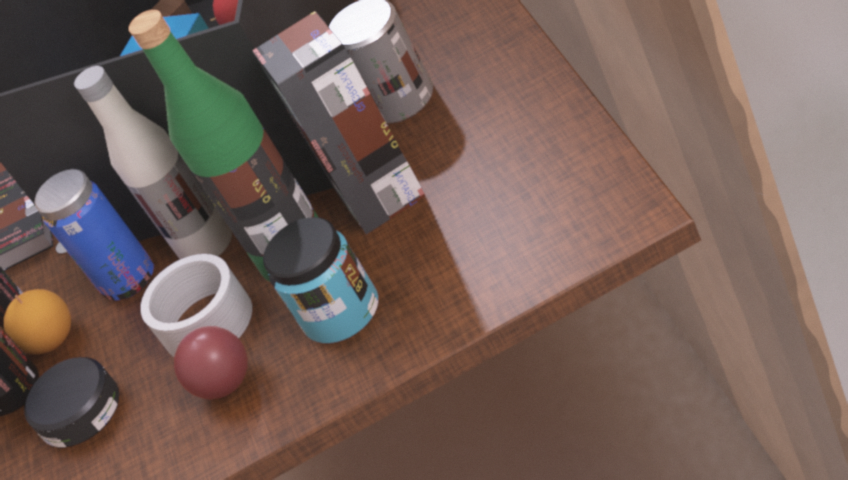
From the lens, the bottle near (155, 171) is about 1.49 m away.
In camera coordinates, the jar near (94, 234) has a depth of 1.52 m.
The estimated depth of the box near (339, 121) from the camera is 1.43 m.
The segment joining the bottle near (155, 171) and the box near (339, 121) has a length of 0.19 m.
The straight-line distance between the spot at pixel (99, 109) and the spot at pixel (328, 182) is 0.24 m.
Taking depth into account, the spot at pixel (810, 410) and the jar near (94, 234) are 0.76 m apart.
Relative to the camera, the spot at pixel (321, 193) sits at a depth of 1.58 m.
